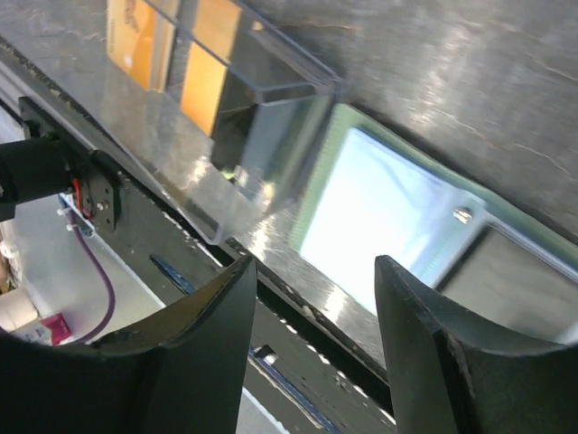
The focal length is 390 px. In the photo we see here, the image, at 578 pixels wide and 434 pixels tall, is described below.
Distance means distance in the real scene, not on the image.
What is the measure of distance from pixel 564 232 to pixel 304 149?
137 millimetres

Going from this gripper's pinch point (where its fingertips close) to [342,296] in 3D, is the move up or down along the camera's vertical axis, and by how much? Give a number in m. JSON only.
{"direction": "down", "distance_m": 0.034}

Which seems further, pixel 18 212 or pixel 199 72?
pixel 18 212

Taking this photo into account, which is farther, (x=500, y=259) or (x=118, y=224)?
(x=118, y=224)

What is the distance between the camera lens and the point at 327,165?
0.726 feet

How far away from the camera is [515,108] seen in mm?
150

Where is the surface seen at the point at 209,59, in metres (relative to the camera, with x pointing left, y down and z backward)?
(0.051, -0.101, -0.254)

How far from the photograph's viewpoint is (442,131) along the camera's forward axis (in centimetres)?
17.2

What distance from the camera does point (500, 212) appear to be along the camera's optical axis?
0.166 metres

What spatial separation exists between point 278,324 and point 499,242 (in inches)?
7.33

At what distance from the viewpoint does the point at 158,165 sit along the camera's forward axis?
0.347m

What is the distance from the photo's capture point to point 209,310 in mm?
92

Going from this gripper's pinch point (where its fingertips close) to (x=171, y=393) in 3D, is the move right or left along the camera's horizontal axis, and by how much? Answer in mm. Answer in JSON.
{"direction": "left", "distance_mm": 30}

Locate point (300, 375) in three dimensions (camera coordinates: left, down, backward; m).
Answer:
(-0.010, 0.127, -0.312)

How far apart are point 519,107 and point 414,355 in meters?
0.115

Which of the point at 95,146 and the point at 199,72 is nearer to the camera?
the point at 199,72

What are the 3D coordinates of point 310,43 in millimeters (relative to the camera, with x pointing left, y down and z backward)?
(-11, -90, -203)

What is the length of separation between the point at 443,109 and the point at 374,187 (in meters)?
0.052

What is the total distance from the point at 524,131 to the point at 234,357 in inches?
5.45

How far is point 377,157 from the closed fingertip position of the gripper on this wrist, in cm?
7.3

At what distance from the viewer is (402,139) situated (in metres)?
0.187

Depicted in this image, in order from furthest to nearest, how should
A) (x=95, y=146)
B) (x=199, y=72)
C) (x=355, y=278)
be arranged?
(x=95, y=146), (x=199, y=72), (x=355, y=278)

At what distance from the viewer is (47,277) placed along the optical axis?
717mm

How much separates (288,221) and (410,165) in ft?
0.333

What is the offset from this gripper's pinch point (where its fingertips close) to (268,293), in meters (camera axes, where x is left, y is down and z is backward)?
(0.026, 0.042, -0.157)

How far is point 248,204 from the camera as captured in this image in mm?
283

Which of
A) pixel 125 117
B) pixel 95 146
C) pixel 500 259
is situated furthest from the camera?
pixel 95 146
